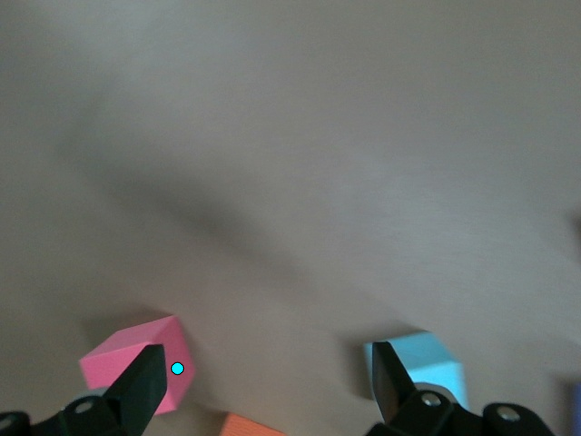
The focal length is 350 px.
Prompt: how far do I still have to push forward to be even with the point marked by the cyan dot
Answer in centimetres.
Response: Something like 13.3cm.

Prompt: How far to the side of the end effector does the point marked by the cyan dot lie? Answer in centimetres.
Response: Approximately 8.8cm to the left.

